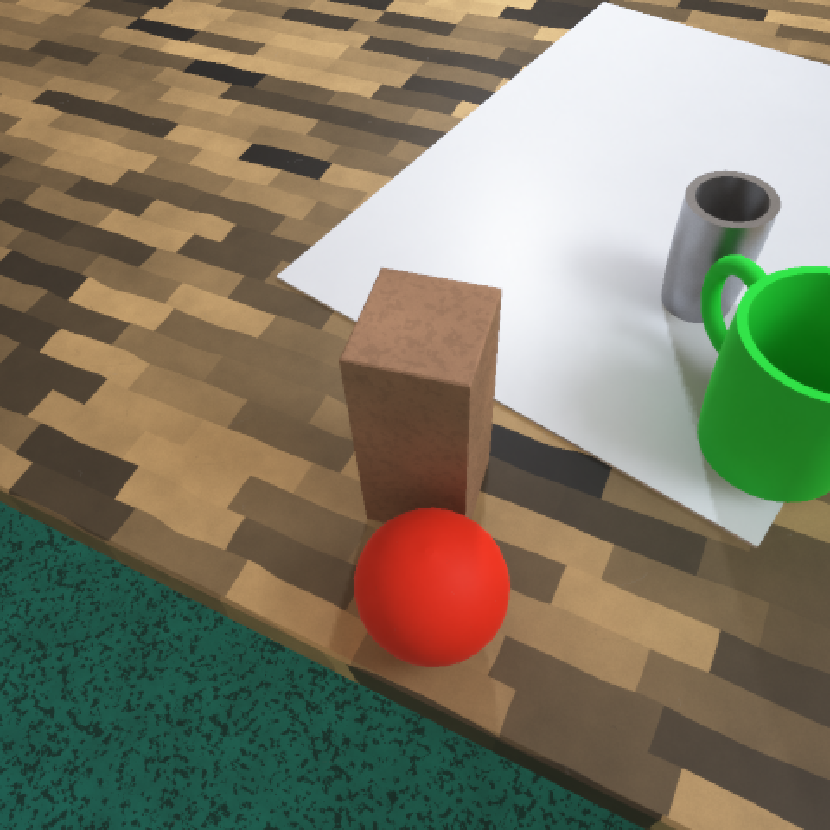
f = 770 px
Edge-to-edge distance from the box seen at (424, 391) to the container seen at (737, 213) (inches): 5.7
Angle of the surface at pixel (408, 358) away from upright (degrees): 90
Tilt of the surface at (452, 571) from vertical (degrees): 69
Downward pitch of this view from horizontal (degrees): 54
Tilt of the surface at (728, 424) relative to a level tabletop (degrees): 87
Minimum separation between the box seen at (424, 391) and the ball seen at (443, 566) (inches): 0.2
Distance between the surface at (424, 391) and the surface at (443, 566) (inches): 2.7
